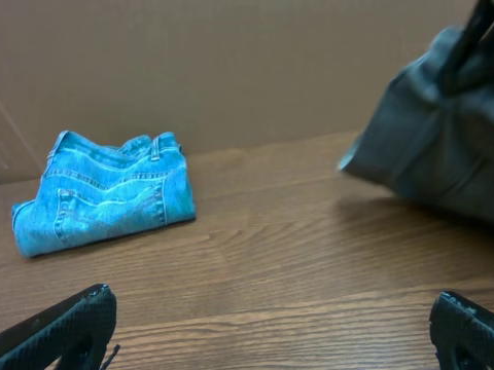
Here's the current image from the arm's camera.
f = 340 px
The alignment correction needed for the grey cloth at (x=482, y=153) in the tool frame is 17 centimetres to the right and 2 centimetres down.
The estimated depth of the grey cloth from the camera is 27 centimetres.
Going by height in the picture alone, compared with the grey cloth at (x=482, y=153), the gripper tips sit lower.
